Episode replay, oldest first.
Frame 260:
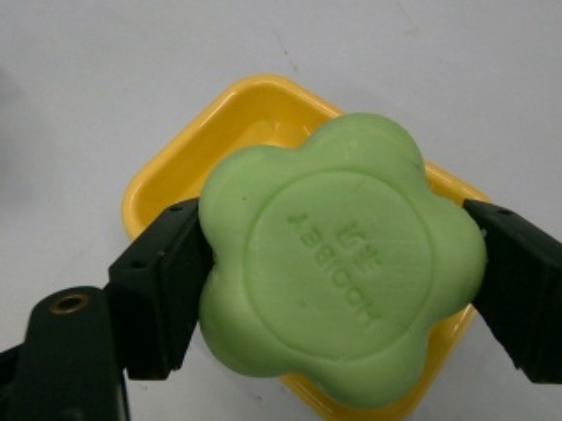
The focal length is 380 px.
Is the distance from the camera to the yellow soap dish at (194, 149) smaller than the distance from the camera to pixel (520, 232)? no
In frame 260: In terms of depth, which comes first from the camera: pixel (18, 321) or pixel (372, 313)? pixel (372, 313)
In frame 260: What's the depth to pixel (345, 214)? 7.1 cm
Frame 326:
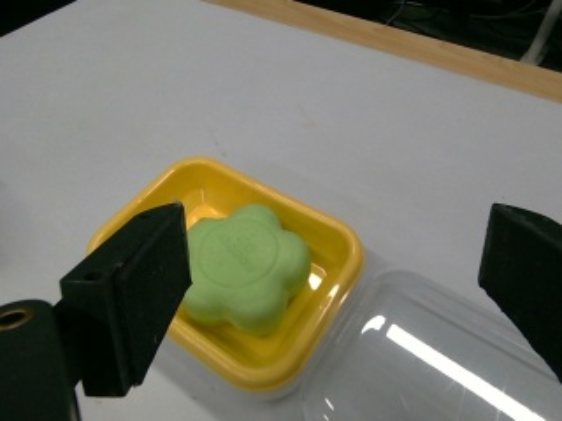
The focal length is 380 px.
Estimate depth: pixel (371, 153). 27.4 cm
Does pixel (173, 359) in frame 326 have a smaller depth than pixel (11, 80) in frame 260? yes
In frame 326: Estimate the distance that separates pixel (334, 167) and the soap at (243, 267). 12.2 cm
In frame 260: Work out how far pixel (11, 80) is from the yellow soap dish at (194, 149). 15.6 cm
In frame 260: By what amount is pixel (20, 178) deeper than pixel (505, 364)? 6.7 cm
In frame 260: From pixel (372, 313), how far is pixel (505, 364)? 10.5 cm
